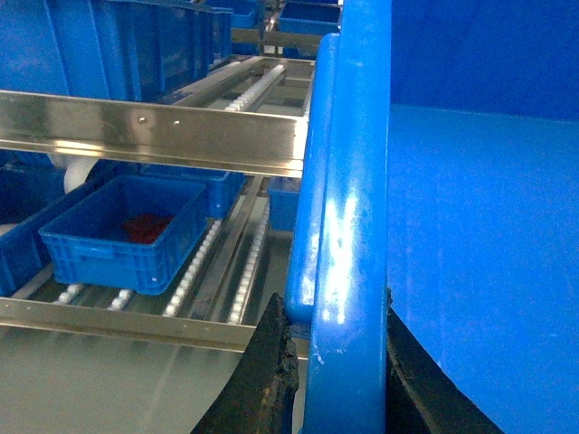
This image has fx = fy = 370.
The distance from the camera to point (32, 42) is 0.536m.
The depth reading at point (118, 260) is 0.892m.
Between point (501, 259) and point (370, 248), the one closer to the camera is point (370, 248).
